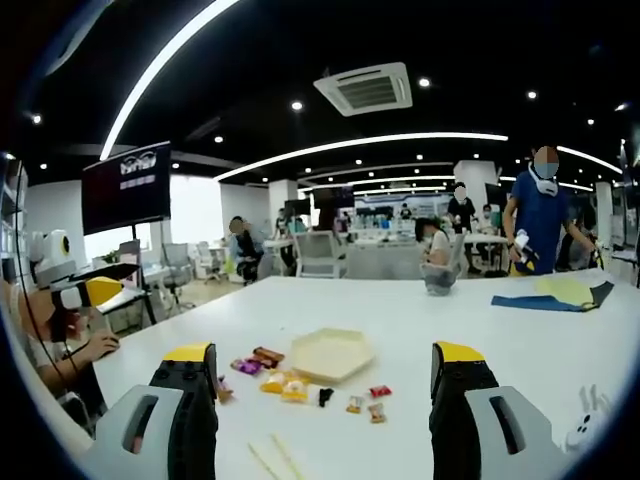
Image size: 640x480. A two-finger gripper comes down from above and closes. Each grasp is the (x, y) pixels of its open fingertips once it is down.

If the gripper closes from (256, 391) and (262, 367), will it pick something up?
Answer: No

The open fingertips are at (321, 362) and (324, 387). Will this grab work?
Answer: Yes

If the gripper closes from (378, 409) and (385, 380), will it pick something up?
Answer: No

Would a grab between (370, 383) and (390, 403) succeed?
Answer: Yes

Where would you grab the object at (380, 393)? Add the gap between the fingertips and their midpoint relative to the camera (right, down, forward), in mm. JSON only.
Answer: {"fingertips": [[372, 385], [388, 400]], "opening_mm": 56, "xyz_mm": [109, 281, 329]}

